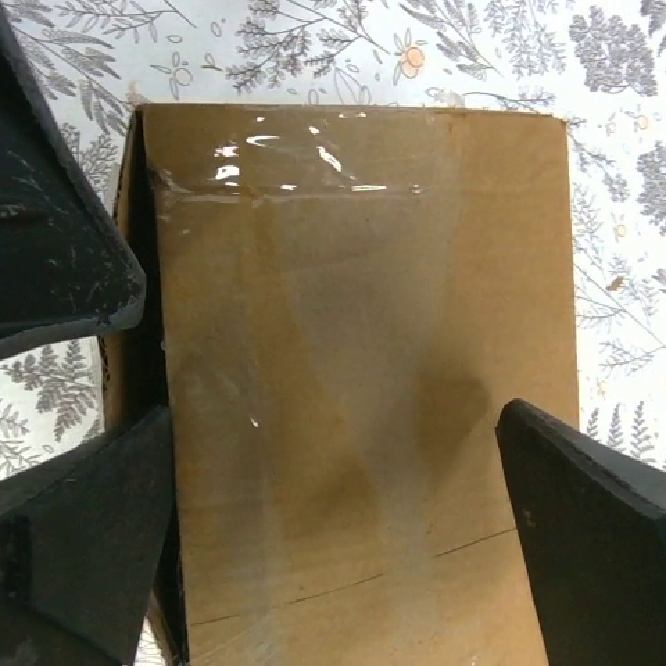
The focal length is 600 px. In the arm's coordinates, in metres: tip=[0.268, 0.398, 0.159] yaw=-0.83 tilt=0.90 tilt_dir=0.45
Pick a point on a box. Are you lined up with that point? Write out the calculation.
Box: pixel (369, 304)
Spot straight below the gripper: (340, 413)
Error right in the image ≈ 0.006 m
Error up in the image ≈ 0.027 m
Image right, in the arm's axes = (cos(yaw), sin(yaw)) = (cos(-0.83), sin(-0.83)) = (0.675, -0.738)
Image up, in the arm's axes = (-sin(yaw), cos(yaw)) = (0.738, 0.675)
Move = error right × image right + error up × image up = 0.006 × (0.675, -0.738) + 0.027 × (0.738, 0.675) = (0.024, 0.014) m
New position = tip + move = (0.268, 0.398) + (0.024, 0.014) = (0.292, 0.412) m
Distance to move = √(0.024² + 0.014²) = 0.028 m
Lined up (within 0.02 m)? 0.028 ≥ 0.02, so no
